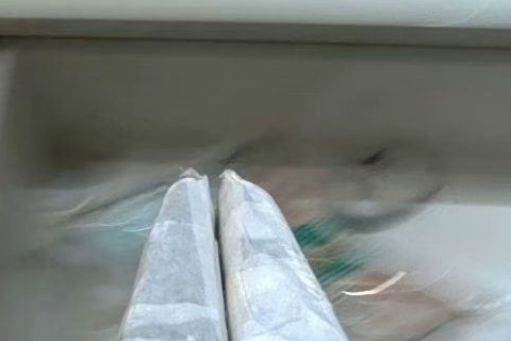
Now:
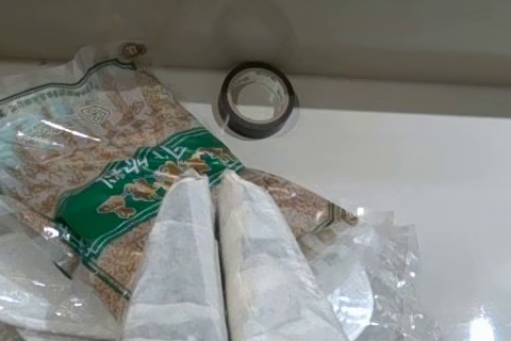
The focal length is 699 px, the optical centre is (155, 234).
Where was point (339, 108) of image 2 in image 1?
[472, 202]
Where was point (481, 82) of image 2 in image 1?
out of view
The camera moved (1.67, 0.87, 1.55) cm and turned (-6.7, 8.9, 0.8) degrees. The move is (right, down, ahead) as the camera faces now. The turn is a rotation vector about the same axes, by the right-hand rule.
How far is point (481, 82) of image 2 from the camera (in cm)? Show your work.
Match in image 1: out of view, so can't triangulate
Depth ≈ 63.4 cm
